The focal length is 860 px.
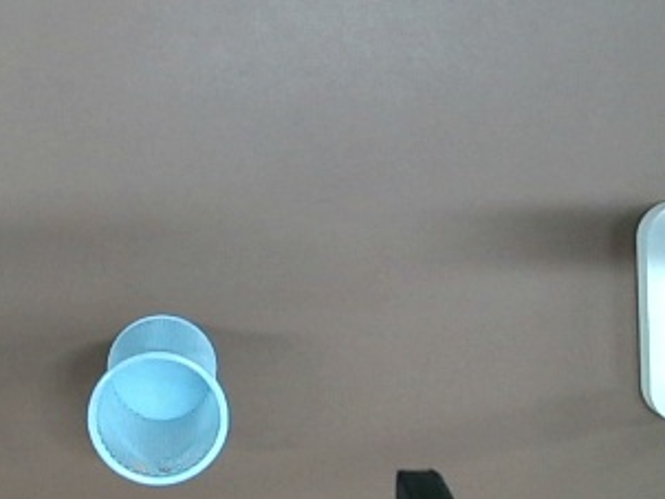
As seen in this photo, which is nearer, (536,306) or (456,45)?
(456,45)

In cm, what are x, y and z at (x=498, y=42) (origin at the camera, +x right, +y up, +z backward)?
(12.0, 15.2, -63.6)

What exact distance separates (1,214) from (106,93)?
119mm

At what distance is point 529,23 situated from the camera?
63.6 cm

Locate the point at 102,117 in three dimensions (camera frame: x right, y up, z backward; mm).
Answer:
(-167, 96, -600)

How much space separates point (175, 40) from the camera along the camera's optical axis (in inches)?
23.57

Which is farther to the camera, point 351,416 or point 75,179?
point 351,416

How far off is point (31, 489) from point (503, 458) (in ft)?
1.19

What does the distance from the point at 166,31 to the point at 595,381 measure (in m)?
0.42

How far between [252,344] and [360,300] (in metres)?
0.09

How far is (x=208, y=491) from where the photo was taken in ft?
2.18

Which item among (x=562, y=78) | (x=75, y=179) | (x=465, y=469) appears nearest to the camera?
(x=75, y=179)

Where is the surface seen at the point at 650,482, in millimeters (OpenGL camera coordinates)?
(242, -179, -718)

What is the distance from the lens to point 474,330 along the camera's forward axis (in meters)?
0.67

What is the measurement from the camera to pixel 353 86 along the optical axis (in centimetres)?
62.5

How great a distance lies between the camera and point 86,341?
629mm

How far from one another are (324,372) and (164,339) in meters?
0.13

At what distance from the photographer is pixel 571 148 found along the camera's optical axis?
2.161 feet

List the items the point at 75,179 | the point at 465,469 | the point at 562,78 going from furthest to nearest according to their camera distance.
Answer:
the point at 465,469 → the point at 562,78 → the point at 75,179

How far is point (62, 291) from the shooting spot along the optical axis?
620mm

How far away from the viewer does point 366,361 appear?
665 mm

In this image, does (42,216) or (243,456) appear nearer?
(42,216)

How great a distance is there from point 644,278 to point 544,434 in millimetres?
141
